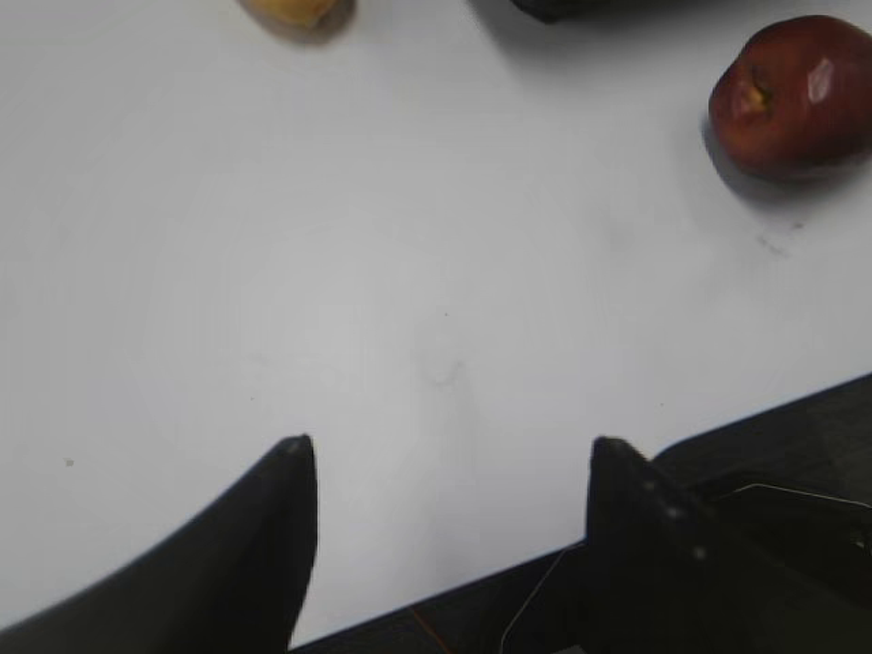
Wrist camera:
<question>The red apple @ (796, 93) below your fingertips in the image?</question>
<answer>No.</answer>
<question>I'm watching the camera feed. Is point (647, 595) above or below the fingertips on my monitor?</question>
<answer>Below.</answer>
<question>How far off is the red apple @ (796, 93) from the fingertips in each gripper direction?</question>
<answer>145 mm right / 54 mm up / 192 mm forward.</answer>
